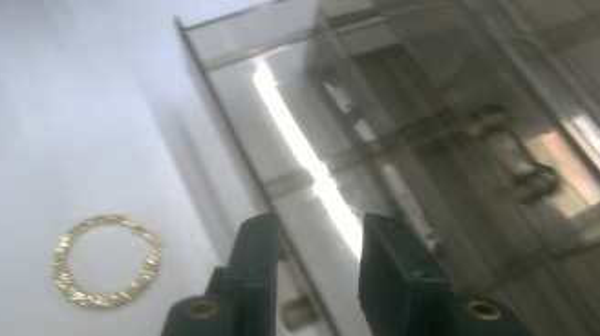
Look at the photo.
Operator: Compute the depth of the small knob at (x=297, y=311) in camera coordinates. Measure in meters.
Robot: 0.137
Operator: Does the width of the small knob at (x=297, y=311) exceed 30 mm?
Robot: No
